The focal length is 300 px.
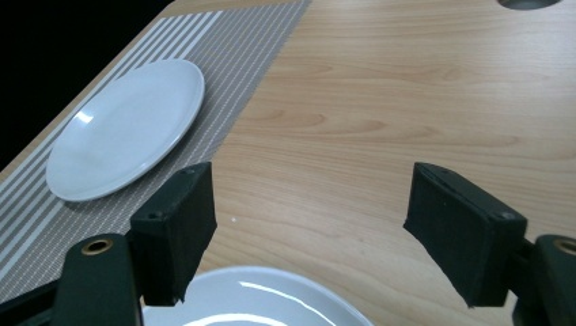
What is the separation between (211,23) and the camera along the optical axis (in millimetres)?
436

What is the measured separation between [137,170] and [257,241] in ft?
0.474

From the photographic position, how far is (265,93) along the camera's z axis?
298 millimetres

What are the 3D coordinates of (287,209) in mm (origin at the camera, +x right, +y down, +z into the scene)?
(0, 34, 213)

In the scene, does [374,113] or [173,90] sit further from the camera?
[173,90]

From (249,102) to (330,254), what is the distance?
0.581ft

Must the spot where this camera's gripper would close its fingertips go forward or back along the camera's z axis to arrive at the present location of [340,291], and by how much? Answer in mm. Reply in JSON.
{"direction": "forward", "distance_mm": 58}

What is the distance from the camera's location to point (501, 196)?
0.169 m

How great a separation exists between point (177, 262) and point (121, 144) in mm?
310

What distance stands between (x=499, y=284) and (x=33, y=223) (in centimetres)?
39.7

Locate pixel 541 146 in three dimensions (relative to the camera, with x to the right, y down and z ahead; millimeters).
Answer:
(153, -10, 177)

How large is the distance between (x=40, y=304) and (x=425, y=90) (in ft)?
0.816

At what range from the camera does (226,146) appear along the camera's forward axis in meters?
0.274

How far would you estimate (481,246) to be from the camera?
66mm

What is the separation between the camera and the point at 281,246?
0.650ft

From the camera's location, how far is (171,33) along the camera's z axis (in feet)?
1.521

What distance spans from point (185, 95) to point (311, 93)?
0.153 meters

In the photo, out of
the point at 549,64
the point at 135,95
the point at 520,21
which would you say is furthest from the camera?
the point at 135,95

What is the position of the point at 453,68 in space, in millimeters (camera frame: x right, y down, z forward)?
(132, -75, 233)

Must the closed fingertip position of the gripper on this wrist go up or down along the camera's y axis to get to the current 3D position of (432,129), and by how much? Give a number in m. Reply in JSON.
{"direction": "up", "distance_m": 0.030}

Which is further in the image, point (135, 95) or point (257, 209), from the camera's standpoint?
point (135, 95)

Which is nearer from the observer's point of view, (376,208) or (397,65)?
(376,208)

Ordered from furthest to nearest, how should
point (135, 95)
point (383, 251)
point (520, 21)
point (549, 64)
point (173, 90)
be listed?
point (135, 95) > point (173, 90) > point (520, 21) > point (549, 64) > point (383, 251)

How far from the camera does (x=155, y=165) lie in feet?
0.958

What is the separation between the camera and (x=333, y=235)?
0.190 m

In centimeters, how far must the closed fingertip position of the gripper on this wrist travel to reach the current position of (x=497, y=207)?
6.0

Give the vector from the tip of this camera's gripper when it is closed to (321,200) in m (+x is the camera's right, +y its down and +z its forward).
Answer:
(0.015, 0.020, 0.095)
